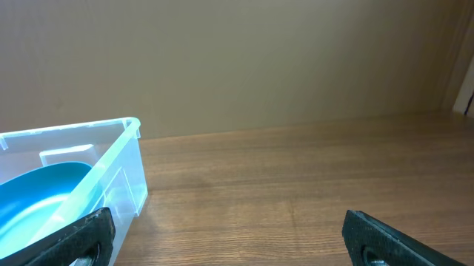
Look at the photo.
Measure the sideways offset of the container located at column 98, row 144 from the jaws.
Left by 236 mm.
how far till the fingertips are even with the container located at column 98, row 144
289 mm.
